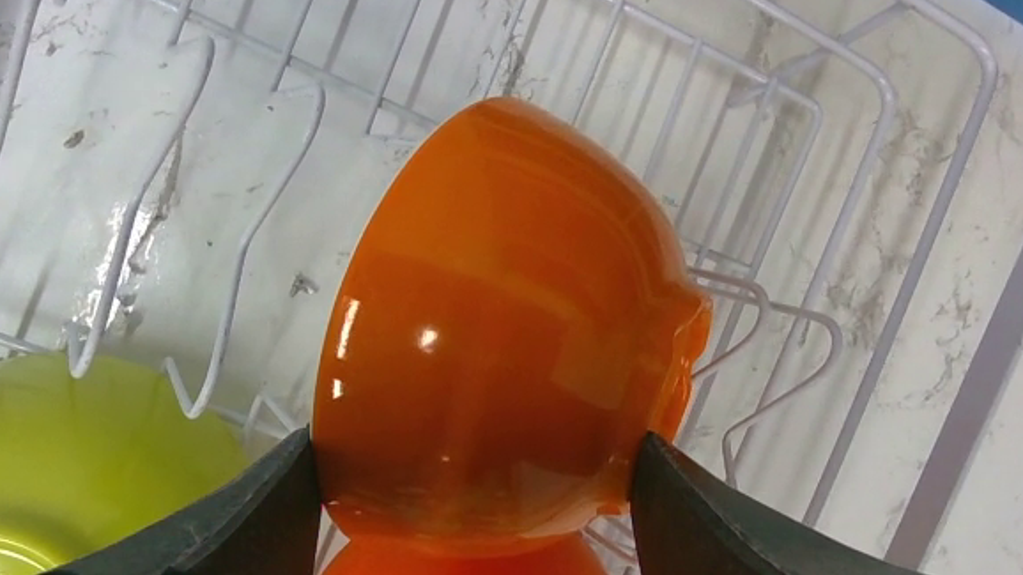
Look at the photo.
Question: Please work out how wide the orange bowl located at x=519, y=324 is. In m, please. Roughly is fine. Answer in a sentence.
Answer: The orange bowl located at x=519, y=324 is roughly 0.08 metres across.

Question: For my depth test, please say which of the orange bowl located at x=519, y=324 and the dish rack is the farther object. Answer in a sentence.
Answer: Ranking the orange bowl located at x=519, y=324 and the dish rack by depth, the farther comes out as the dish rack.

Question: What is the depth value of the yellow-green bowl located at x=52, y=466 in m? Roughly is fine. Answer in a sentence.
Answer: The estimated depth of the yellow-green bowl located at x=52, y=466 from the camera is 0.16 metres.

